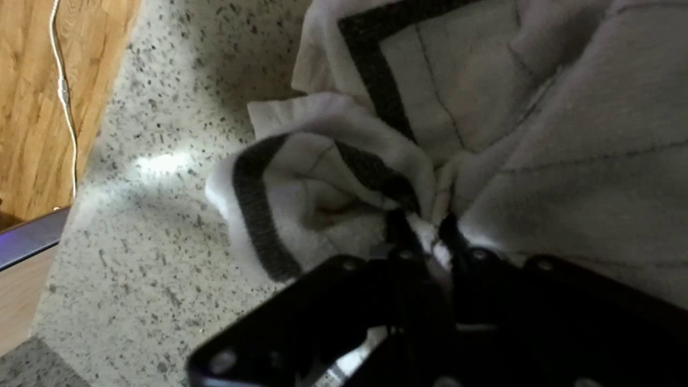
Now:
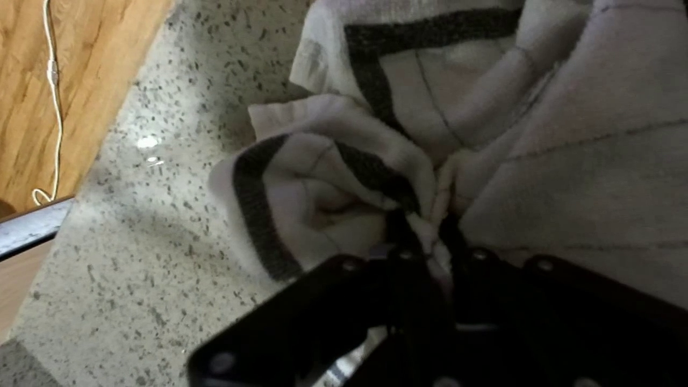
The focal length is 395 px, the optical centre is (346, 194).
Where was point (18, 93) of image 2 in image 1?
[32, 114]
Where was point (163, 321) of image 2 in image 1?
[178, 301]
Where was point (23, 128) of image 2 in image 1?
[39, 149]
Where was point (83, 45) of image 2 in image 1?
[89, 62]
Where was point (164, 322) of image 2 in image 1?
[179, 302]
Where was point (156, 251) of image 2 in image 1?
[164, 227]
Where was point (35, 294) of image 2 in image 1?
[51, 287]
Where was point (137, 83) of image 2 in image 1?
[130, 46]
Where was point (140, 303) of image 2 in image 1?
[153, 284]
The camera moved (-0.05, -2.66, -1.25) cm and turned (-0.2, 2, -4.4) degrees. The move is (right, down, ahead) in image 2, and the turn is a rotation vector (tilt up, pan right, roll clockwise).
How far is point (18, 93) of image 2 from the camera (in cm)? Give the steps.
Same point in image 1: (32, 114)
Lens distortion: small
With the camera's turn undone = (32, 114) rotated by (0.2, -2, 4.4) degrees = (16, 85)
Parallax in y = 85 - 93 = -8 px, too small to triangulate
Depth by eye ≈ 158.4 cm
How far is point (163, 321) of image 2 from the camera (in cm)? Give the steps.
Same point in image 1: (178, 301)
Lens distortion: small
With the camera's turn undone = (178, 301) rotated by (0.2, -2, 4.4) degrees = (154, 287)
Parallax in y = 287 - 321 = -34 px
Pixels from centre = 287 - 194 = 93 px
Depth = (focal length * move down - pixels from centre * move ahead) / parallax = (395 * (-2.66) - 93 * (-1.25)) / (-34) = (-1050.7 - (-116.25)) / (-34) = -934.45 / (-34) = 27.5 cm
